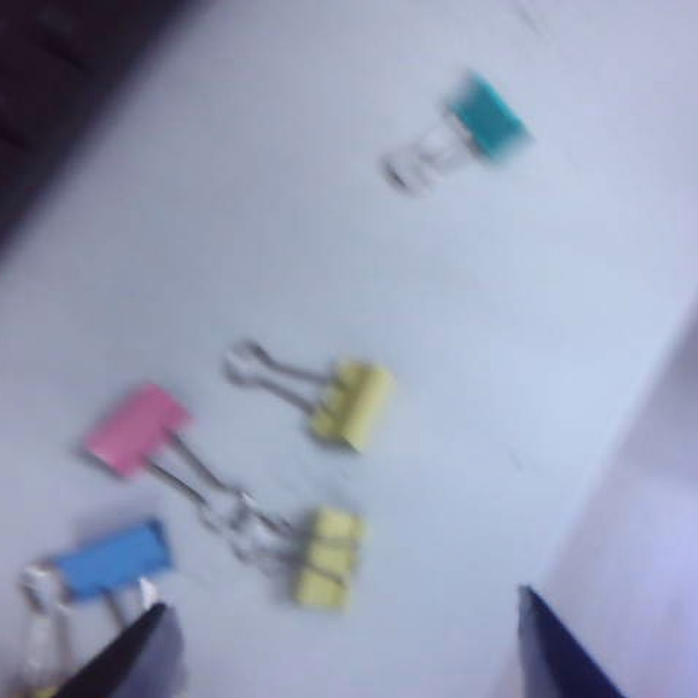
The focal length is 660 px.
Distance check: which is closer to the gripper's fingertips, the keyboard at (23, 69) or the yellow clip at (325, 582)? the yellow clip
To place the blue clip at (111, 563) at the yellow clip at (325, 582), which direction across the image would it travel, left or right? right
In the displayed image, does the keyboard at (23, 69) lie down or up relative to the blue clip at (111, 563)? up
